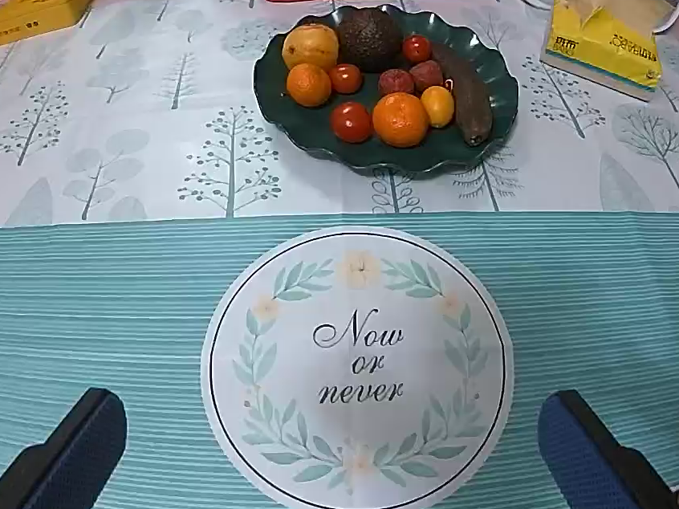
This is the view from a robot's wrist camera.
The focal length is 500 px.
compared to the dark avocado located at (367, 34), the yellow tissue pack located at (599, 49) is more to the right in this shot.
The dark green scalloped plate located at (442, 150) is the target; the vertical direction the dark avocado needs to travel in the image is down.
Horizontal move in the image needed to bring the yellow tissue pack to the tangerine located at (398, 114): left.
To reach the dark green scalloped plate located at (442, 150), the yellow tissue pack would have to move horizontally in the image, toward the left.
Sliding the tangerine over to the dark avocado would move it in the image in this vertical direction: up.
